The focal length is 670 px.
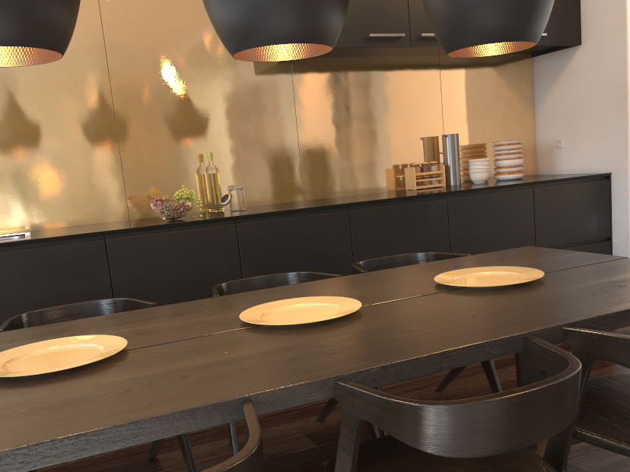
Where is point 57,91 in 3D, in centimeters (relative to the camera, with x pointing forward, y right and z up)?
(370, -137, 77)

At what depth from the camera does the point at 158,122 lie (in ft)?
12.8

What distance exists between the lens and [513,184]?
4.03 meters

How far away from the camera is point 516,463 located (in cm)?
149

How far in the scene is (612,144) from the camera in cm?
430

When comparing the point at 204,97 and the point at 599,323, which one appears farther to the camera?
the point at 204,97

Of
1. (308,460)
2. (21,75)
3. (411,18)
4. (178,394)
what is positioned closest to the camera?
(178,394)

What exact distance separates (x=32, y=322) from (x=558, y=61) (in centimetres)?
381

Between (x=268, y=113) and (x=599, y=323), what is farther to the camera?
(x=268, y=113)

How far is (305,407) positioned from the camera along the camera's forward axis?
3.09 meters

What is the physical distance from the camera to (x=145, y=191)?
12.8 ft

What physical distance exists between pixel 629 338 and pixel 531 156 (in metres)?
3.71

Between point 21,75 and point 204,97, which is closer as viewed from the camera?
point 21,75

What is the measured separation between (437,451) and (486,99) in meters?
3.95

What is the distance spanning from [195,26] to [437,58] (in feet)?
5.38

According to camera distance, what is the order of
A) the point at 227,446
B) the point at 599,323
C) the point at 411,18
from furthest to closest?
the point at 411,18 → the point at 227,446 → the point at 599,323

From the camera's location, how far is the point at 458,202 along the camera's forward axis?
3.90 m

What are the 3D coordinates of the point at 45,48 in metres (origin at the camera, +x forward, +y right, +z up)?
(1.56, -0.60, 0.42)

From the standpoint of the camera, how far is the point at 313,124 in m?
4.28

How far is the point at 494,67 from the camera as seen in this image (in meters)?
4.77

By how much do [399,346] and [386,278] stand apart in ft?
2.95

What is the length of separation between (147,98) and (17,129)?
0.70m

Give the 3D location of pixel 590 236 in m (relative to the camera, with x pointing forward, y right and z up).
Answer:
(4.31, 1.78, 0.00)
